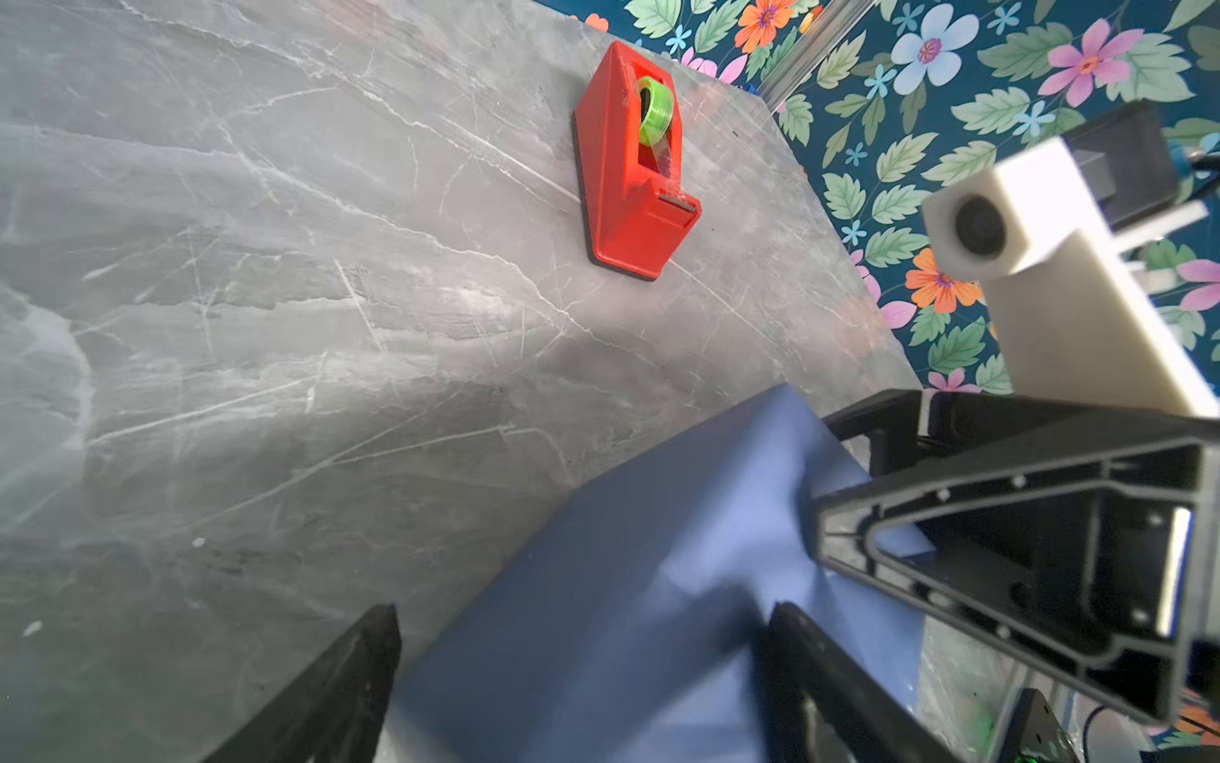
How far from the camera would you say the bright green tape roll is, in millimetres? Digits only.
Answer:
301
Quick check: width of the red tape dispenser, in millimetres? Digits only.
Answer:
78
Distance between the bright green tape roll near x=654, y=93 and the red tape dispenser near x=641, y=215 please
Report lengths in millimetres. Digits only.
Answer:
91
